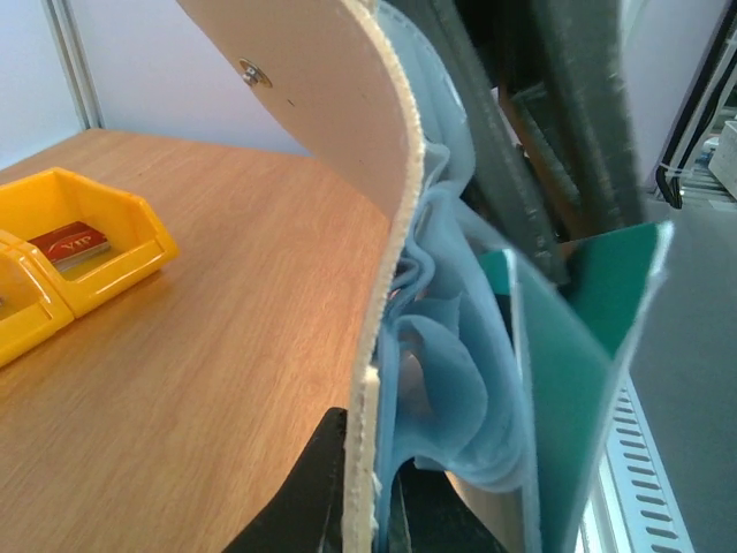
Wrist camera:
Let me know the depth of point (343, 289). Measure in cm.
about 48.4 centimeters

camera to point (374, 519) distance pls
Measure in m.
about 0.062 meters

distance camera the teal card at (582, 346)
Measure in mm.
about 72 millimeters

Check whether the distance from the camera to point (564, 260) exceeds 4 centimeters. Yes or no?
yes

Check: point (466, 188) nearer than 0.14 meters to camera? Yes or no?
yes

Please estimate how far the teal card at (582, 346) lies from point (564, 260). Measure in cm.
about 1.8 centimeters

